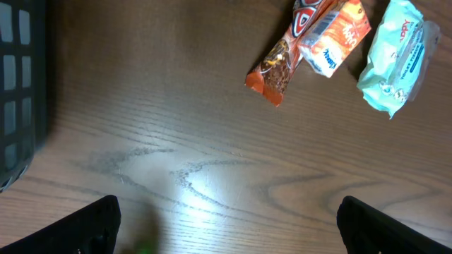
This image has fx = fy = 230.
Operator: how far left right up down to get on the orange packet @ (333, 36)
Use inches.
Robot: right: 4.3; up: 2.1
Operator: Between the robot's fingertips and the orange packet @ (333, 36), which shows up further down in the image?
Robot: the robot's fingertips
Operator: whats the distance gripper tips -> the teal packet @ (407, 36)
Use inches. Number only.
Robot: 11.3
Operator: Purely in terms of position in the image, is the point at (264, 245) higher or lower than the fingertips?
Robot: lower
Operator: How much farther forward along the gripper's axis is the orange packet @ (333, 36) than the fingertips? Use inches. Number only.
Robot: 7.1
